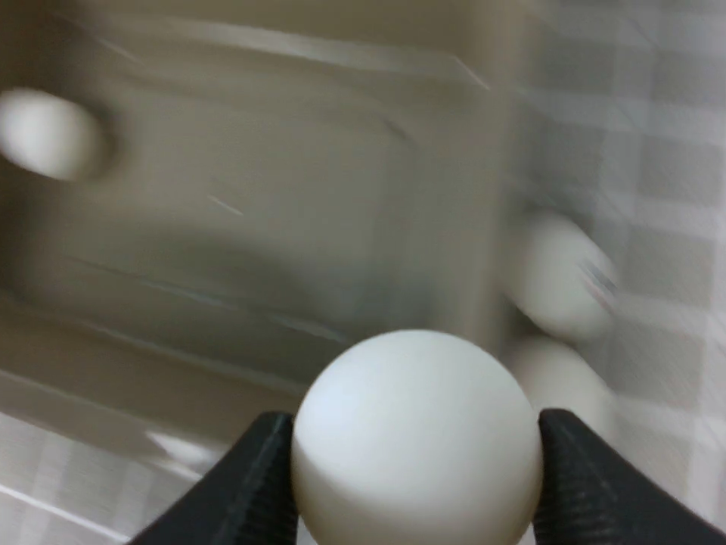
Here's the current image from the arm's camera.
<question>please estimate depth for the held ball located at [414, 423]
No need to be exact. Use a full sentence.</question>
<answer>As far as I can tell, the held ball located at [414, 423] is 95 mm from the camera.</answer>
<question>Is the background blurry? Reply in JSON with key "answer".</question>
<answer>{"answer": "yes"}</answer>
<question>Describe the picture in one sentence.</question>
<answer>A dark gripper holds a smooth, rounded white object near a blurry brownish tray with a similar white object in it and two more beside it on a checked surface.</answer>
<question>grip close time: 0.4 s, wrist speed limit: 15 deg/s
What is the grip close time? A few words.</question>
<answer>0.4 s</answer>
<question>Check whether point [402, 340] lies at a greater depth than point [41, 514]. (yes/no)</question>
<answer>No.</answer>
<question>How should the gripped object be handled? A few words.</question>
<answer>Gently, with light, even pressure</answer>
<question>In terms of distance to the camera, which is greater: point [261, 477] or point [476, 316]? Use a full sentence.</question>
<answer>Of the pair point [261, 477] and point [476, 316], the one farther out is point [476, 316].</answer>
